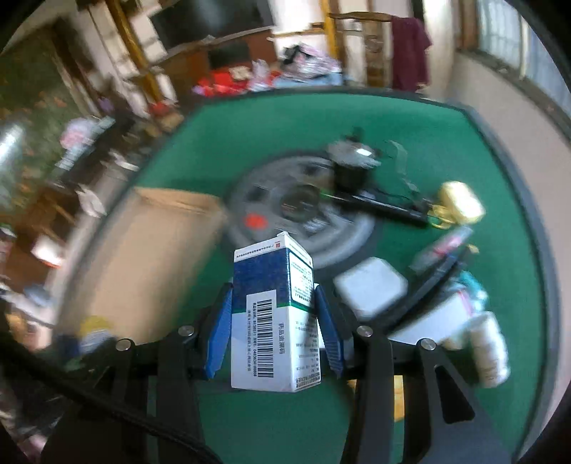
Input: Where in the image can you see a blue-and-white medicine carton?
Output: (x=274, y=313)
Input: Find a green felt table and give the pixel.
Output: (x=250, y=128)
